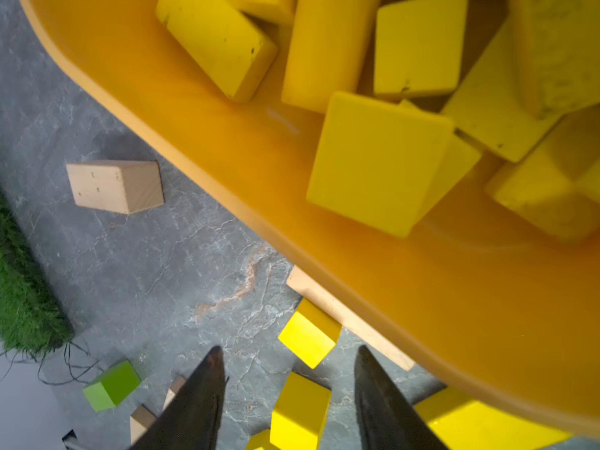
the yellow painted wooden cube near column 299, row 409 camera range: 159 millimeters.
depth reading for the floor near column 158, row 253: 201 millimeters.
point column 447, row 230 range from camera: 114 millimeters.
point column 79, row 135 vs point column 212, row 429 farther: Point column 79, row 135.
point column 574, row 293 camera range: 84 millimeters.
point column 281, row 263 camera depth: 158 millimeters.
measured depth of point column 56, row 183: 230 millimeters.
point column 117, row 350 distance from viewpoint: 278 millimeters.
